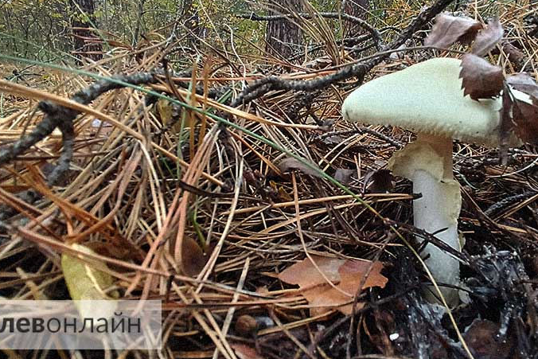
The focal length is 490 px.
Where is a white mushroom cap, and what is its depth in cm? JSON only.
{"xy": [426, 104], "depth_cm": 16.7}
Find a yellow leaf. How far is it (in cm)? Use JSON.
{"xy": [87, 282], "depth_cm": 14.0}
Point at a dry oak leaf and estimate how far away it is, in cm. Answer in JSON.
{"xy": [333, 282], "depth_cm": 18.3}
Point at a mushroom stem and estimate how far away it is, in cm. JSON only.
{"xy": [434, 202], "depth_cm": 20.3}
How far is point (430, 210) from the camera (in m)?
0.203
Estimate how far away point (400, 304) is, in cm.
17.9
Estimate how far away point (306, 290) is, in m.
0.177
